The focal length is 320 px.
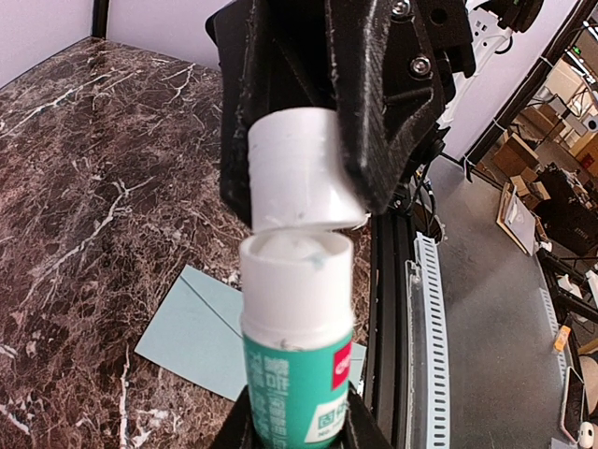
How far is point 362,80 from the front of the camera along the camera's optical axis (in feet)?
0.188

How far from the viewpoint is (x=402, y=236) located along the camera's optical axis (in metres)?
0.481

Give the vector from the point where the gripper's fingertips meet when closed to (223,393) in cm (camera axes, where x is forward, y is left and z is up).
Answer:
(16.8, 6.3, -9.7)

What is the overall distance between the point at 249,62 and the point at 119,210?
0.325 meters

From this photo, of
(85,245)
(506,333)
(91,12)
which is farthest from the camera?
(91,12)

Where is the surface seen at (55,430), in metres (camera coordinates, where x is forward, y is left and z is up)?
(0.181, 0.199, -0.173)

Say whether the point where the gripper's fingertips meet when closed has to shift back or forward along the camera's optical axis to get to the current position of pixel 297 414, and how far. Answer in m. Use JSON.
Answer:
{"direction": "back", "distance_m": 0.033}

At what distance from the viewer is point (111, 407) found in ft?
0.709

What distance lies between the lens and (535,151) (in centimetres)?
317.0

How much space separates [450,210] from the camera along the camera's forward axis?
0.587 meters

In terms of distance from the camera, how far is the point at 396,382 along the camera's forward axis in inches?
12.89

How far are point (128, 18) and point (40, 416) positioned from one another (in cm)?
82.3

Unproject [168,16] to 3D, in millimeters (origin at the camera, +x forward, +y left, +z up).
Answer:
(603, 286, 490)

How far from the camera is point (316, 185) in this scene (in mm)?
56

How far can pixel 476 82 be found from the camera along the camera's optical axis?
1.955 ft

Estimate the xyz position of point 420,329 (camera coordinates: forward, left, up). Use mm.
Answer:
(380, -167, -134)

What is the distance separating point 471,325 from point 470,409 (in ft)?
0.437

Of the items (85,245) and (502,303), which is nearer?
(85,245)

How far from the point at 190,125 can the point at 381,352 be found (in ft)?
1.393

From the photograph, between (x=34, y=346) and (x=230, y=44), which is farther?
(x=34, y=346)

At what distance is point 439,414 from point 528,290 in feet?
1.298

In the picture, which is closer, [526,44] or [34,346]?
[34,346]

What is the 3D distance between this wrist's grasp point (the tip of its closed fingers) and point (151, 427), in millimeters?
211

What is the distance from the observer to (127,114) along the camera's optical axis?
1.455 ft

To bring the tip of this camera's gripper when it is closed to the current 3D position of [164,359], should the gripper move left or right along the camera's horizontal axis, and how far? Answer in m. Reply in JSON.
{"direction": "left", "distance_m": 0.117}

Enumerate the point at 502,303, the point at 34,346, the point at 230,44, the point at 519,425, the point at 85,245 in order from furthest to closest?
the point at 502,303 > the point at 519,425 > the point at 85,245 > the point at 34,346 > the point at 230,44

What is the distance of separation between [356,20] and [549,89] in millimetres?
797
